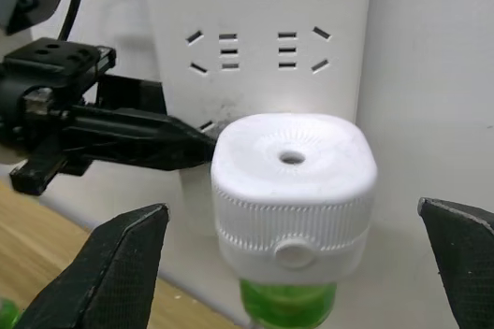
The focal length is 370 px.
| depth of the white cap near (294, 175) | 110 millimeters |
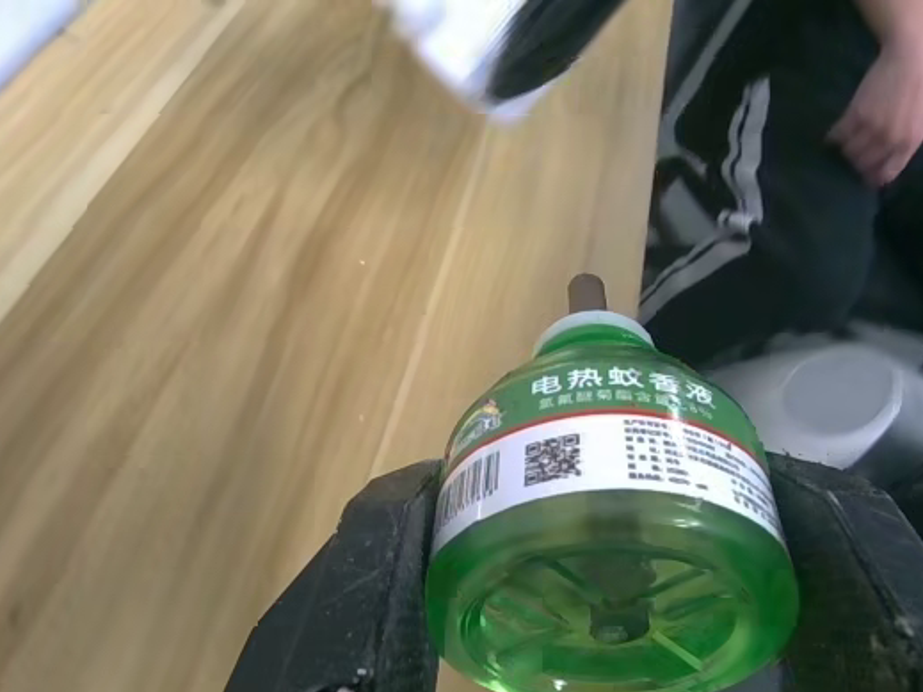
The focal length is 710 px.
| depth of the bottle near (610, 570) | 72 millimeters |
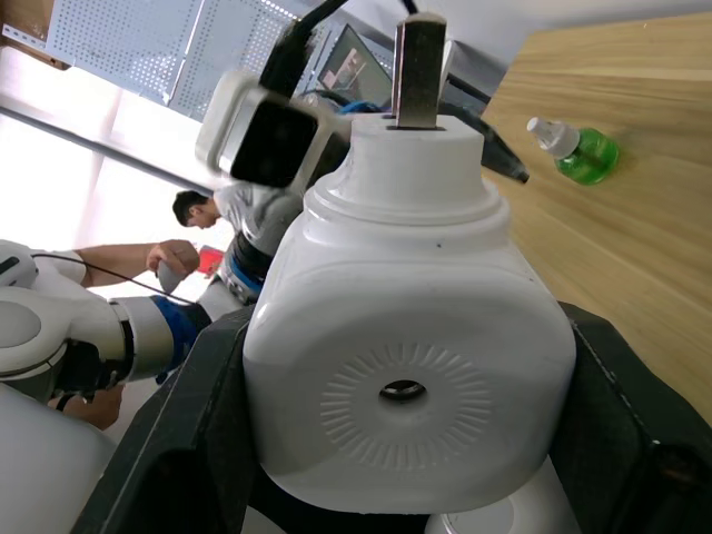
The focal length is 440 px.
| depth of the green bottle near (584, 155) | 361 millimeters |
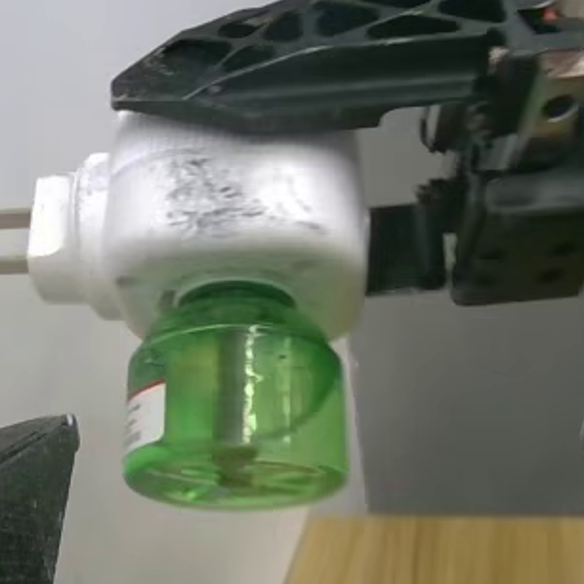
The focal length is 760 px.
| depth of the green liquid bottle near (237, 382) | 115 millimeters |
